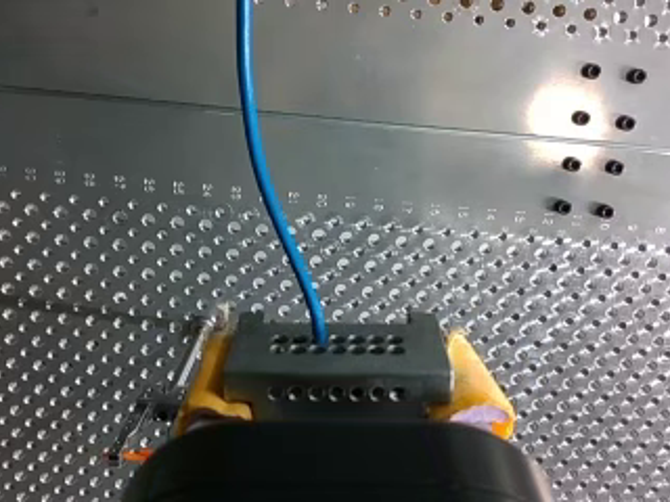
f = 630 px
Operator: Compare the depth of pixel x=612, y=149 and pixel x=557, y=461; which is closer to the camera?
Robot: Pixel x=612, y=149
Operator: What's the depth to pixel x=455, y=302?
Robot: 18.2in
Operator: What's the depth of pixel x=578, y=398 in this frame?
Robot: 19.2in
